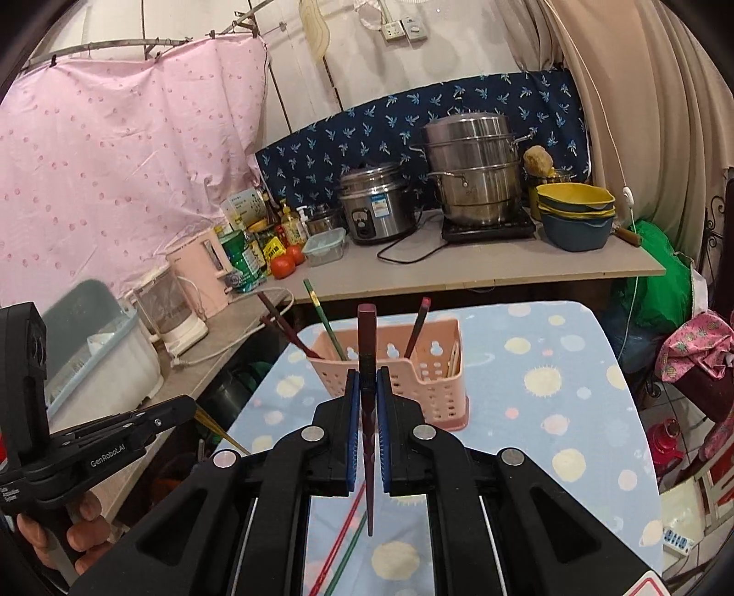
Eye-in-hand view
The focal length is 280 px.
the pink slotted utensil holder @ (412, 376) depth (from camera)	31 centimetres
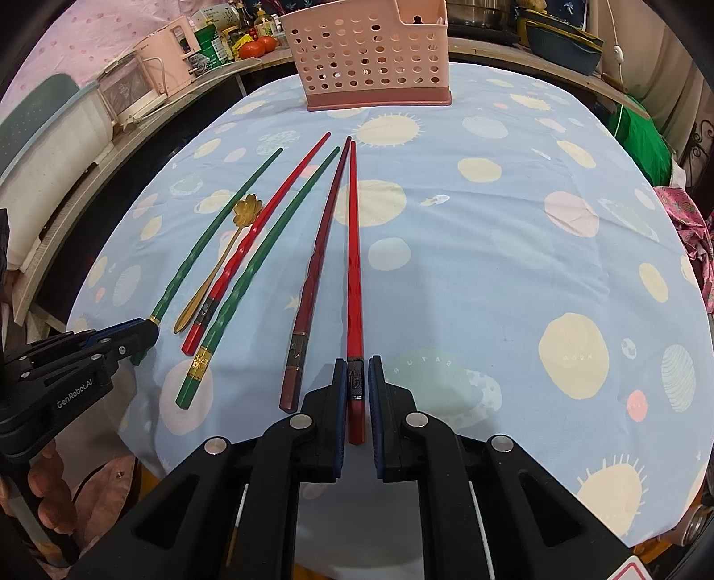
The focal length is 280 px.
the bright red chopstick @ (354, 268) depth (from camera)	15 centimetres
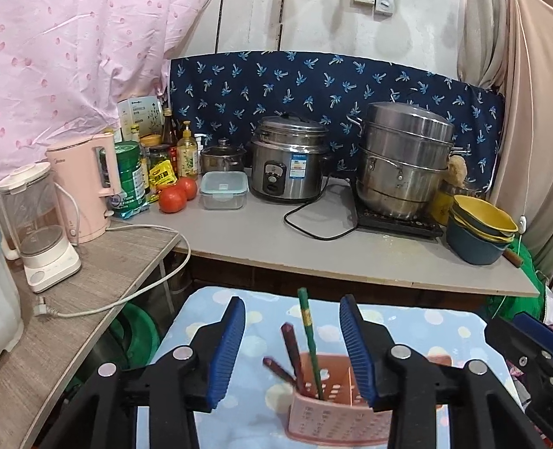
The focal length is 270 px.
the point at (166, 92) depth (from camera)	104 centimetres
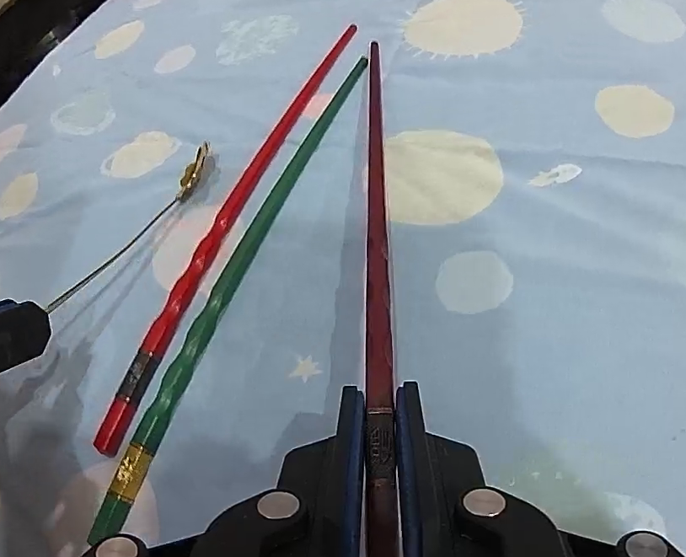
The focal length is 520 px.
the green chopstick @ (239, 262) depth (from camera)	19 centimetres
